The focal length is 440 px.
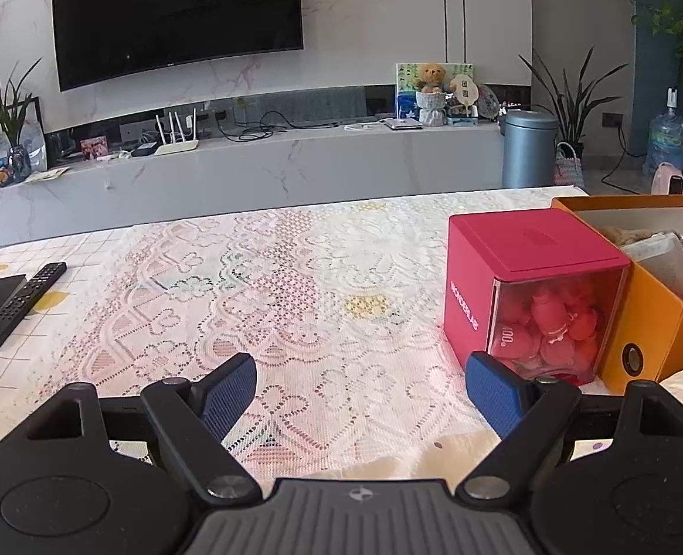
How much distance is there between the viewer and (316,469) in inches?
11.27

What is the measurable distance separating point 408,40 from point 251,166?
947mm

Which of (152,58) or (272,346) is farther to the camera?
(152,58)

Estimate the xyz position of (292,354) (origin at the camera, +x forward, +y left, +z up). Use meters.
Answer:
(0.401, 0.046, -0.071)

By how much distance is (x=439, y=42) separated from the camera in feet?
6.061

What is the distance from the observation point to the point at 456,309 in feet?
1.213

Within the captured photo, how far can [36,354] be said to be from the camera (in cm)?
40.5

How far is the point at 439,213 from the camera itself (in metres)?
0.680

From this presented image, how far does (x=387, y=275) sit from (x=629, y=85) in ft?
8.184

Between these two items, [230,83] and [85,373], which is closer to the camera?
[85,373]

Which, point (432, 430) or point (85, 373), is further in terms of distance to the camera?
point (85, 373)

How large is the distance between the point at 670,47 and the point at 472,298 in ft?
9.282

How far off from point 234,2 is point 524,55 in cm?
144.8

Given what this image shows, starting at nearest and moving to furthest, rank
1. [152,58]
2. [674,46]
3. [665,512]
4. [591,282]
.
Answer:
[665,512] → [591,282] → [152,58] → [674,46]

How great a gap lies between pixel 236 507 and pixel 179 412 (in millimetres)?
33

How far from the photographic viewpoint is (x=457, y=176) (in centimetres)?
191.9

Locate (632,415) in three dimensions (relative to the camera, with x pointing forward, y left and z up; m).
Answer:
(0.072, -0.059, -0.029)

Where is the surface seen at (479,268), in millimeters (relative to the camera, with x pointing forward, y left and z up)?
(303, -99, 6)

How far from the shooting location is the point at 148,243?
2.107ft

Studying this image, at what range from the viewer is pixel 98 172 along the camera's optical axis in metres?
1.702

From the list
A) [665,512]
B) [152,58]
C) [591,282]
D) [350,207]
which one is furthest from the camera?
[152,58]

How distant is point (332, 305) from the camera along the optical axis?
0.473 m

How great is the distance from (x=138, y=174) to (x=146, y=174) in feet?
0.138
